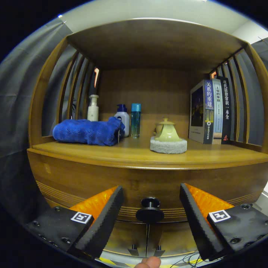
### The countertop located at <149, 154> — depth?
About 20.4 centimeters.

### quick q: the spot at pixel <126, 148> under 50 centimeters from the cam? True or false?
True.

### Kindly provide the distance between the spot at pixel <144, 144> and the countertop located at <149, 154>.
About 11.0 centimeters.

